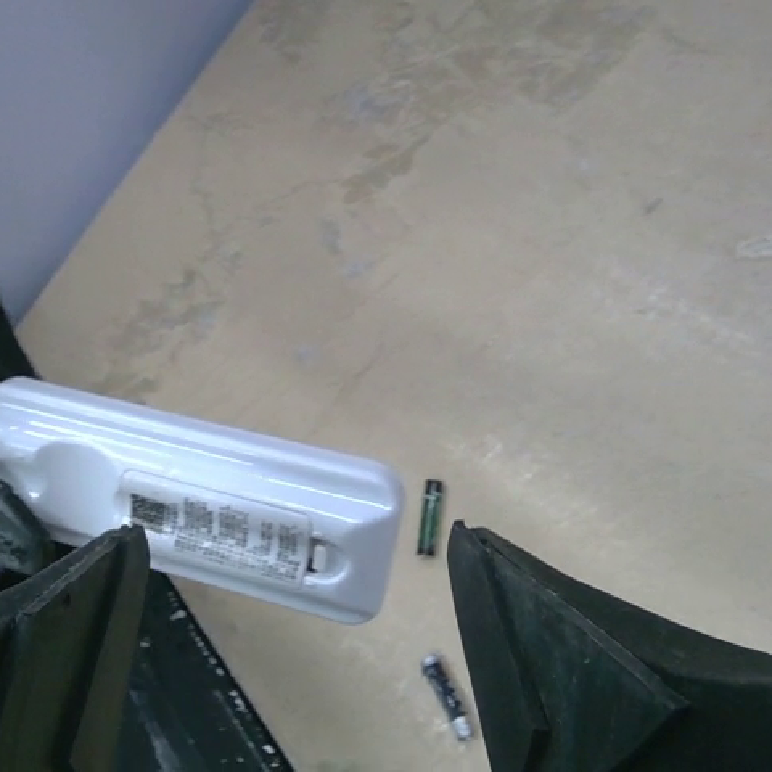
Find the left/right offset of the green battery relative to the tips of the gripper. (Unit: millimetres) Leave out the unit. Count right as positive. 73
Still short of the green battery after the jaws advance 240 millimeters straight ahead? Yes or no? no
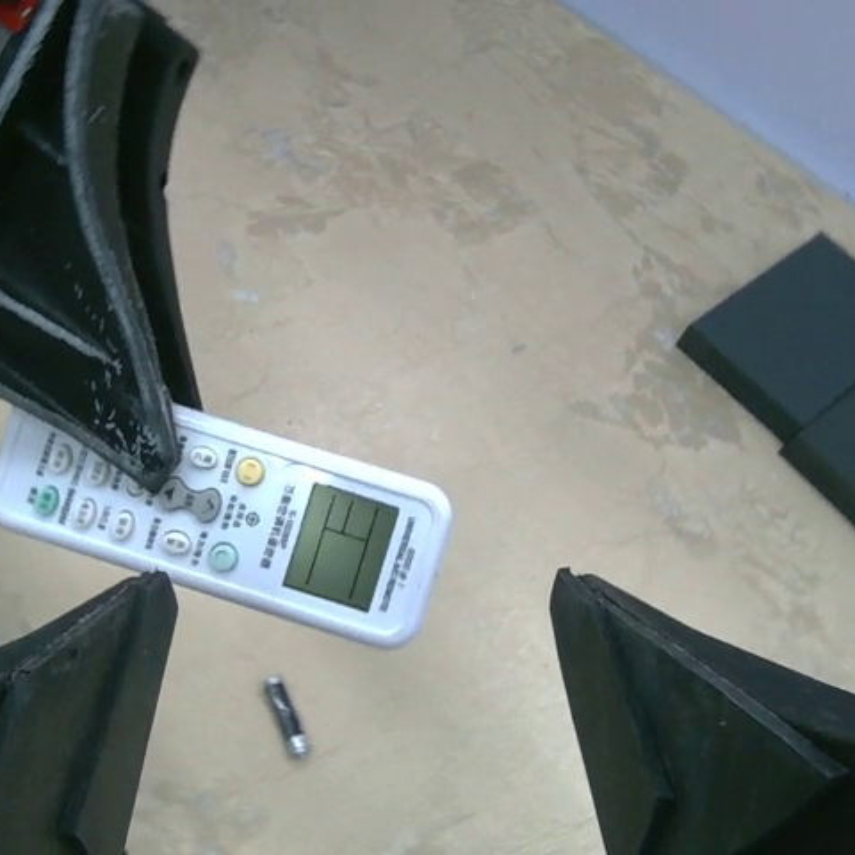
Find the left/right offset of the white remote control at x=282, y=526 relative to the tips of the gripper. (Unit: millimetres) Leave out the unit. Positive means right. -23
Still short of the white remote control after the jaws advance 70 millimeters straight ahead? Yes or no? no
